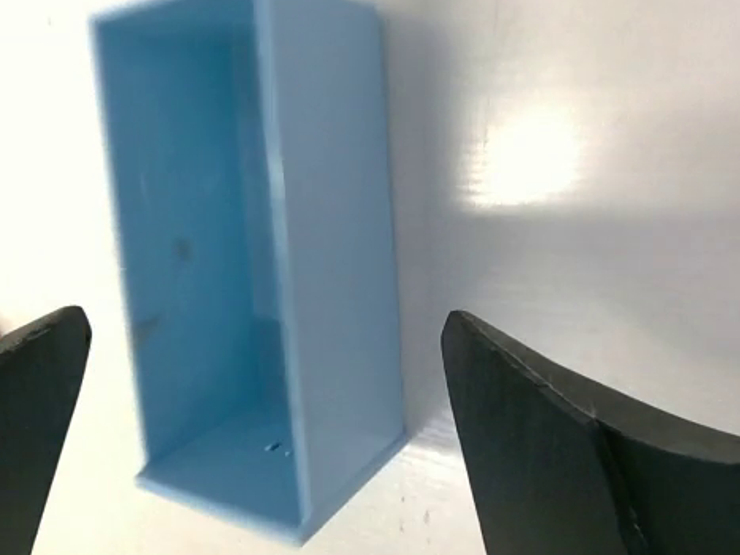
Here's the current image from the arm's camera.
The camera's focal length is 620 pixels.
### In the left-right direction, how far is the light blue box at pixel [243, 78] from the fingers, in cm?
Roughly 1.3cm left for the light blue box at pixel [243, 78].

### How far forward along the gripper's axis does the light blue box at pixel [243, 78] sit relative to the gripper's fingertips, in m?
Something like 0.140m.

